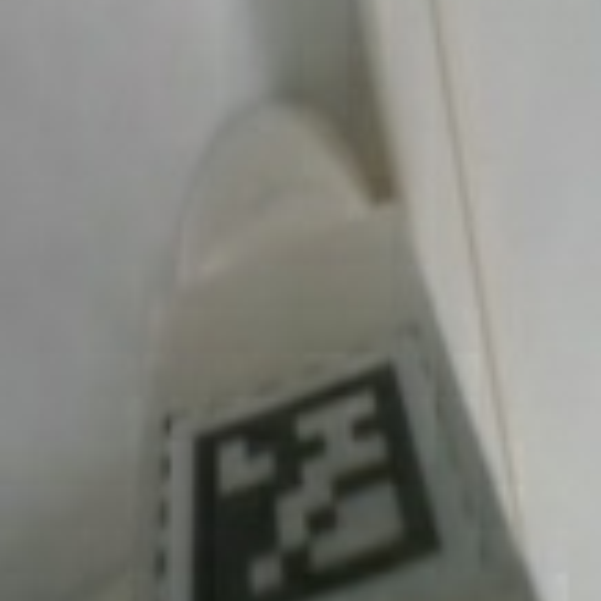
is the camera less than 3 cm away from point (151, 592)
No
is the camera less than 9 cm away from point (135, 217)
No
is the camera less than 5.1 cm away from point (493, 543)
No
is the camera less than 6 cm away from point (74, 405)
No
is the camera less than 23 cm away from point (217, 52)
Yes
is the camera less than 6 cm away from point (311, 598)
No
